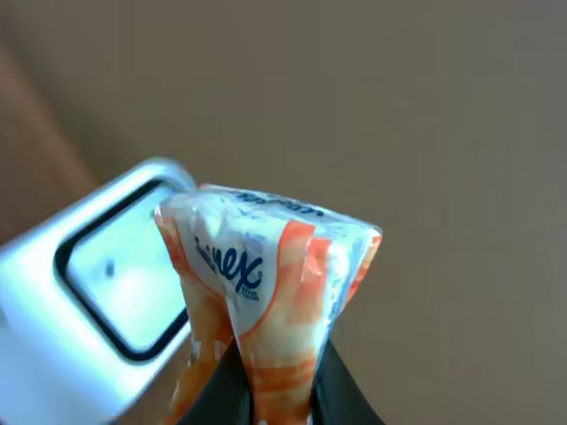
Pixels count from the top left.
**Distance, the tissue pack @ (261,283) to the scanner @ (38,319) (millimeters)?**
~134 millimeters

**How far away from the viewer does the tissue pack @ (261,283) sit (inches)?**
~2.7 inches

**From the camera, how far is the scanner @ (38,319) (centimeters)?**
~15.6 centimeters

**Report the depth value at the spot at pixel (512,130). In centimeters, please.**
~23.0 centimeters

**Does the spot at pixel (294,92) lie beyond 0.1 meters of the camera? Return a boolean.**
True

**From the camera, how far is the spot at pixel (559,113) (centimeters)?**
~21.8 centimeters

